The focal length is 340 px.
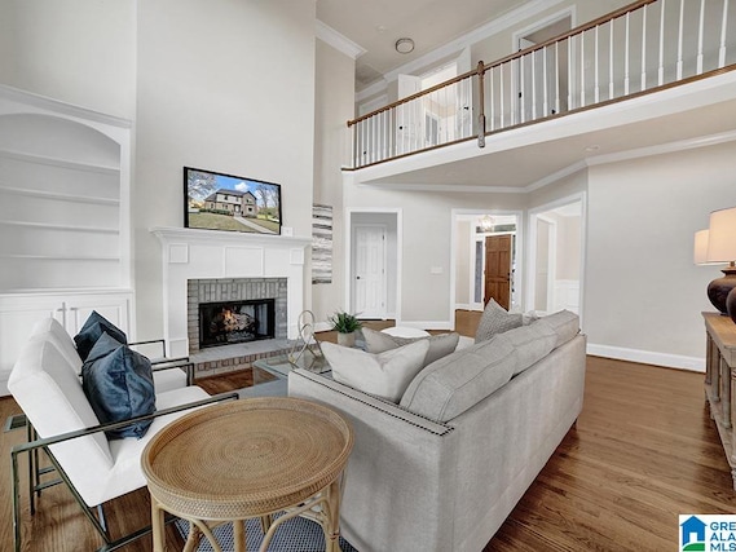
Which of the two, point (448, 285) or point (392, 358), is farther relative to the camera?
point (448, 285)

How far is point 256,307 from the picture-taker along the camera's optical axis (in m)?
4.71

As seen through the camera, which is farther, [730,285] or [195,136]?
[195,136]

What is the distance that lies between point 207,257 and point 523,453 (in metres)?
3.64

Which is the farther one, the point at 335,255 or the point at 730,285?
the point at 335,255

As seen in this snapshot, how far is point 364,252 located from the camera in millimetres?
7316

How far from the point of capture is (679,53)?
3171mm

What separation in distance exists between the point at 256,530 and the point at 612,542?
5.02 ft

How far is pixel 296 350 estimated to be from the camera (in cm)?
367

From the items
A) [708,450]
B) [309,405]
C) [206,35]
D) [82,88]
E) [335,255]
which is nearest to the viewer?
[309,405]

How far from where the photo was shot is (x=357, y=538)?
129cm

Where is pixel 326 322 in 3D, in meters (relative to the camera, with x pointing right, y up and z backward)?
(-0.72, -0.80, -5.75)

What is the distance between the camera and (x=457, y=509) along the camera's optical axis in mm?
1100

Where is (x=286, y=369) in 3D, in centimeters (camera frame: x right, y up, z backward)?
(-64, -73, -264)

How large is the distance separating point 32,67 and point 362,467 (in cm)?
447

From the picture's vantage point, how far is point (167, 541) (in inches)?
56.4

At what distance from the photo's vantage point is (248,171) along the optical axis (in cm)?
433

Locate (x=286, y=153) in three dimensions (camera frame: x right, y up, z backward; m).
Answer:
(-1.14, 1.70, -4.68)

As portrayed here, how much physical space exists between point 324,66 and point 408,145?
6.54ft

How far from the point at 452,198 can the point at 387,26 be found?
302 cm

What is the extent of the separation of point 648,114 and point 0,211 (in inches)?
241

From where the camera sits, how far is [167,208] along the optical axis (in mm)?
3701

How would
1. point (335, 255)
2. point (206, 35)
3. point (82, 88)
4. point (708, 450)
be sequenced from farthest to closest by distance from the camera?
1. point (335, 255)
2. point (206, 35)
3. point (82, 88)
4. point (708, 450)
